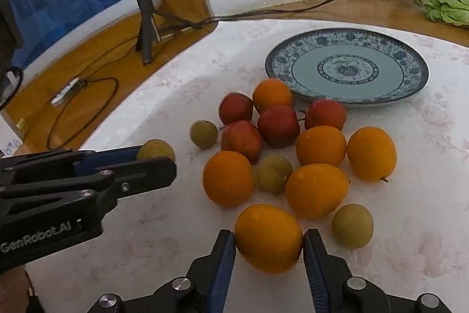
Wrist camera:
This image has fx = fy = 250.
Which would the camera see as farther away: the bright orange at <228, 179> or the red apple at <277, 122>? The red apple.
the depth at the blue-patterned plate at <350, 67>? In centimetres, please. 24.7 cm.
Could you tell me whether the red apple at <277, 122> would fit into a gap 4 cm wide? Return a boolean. True
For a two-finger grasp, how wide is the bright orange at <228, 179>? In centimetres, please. 3.3 cm.
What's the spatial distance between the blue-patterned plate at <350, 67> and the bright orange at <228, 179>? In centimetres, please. 19.1 cm.
